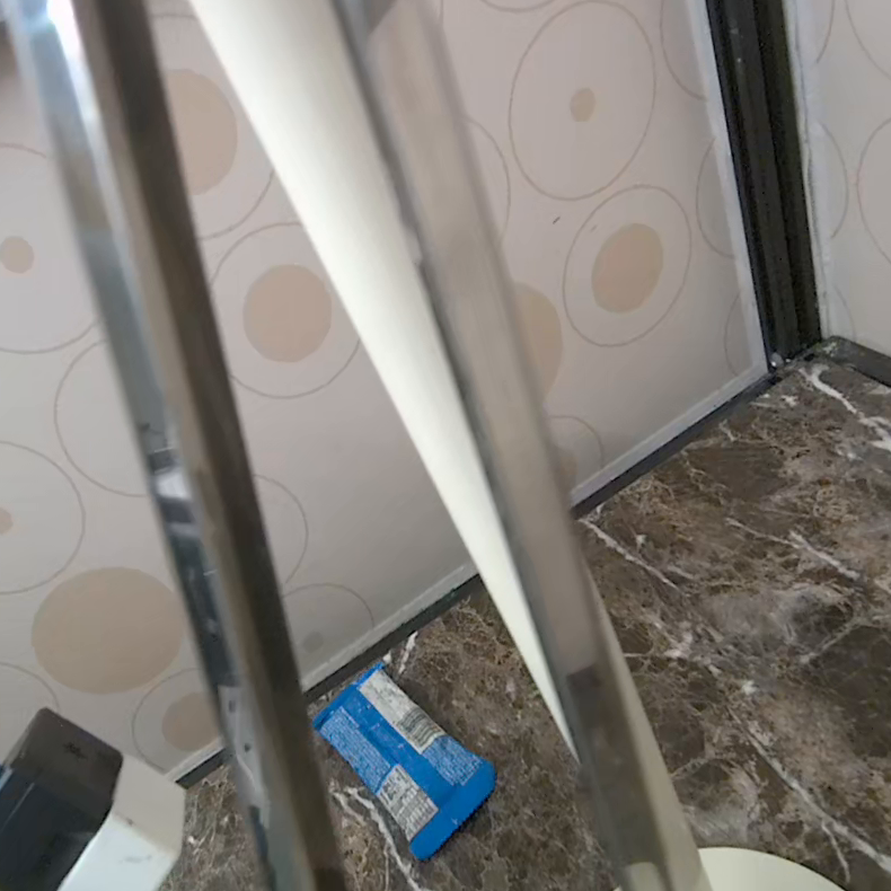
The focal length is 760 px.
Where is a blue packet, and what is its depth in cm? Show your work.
Pixel: (425, 775)
Edges: (370, 790), (436, 724)
Size in the image = √((436 - 370)² + (790 - 724)²) = 93 px
True size ≈ 5.5 cm
Distance = focal length × true size / size in the image = 760 × 5.5 / 93 = 44.9 cm
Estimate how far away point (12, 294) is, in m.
0.430
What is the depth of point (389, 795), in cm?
44.7
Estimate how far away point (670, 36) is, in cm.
47.6
